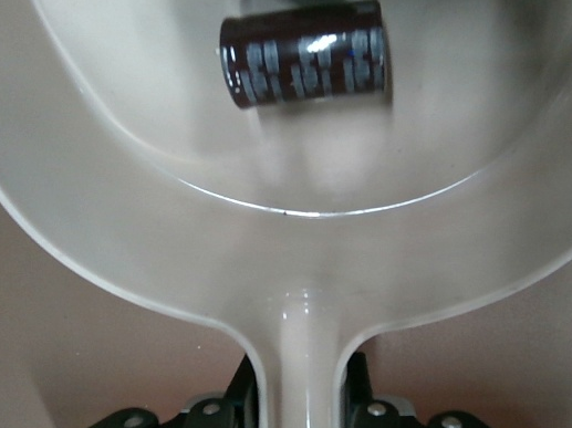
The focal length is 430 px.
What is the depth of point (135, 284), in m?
0.13
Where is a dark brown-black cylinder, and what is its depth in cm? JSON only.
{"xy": [307, 53], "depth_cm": 13.8}
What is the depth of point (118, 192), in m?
0.16
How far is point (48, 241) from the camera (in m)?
0.13
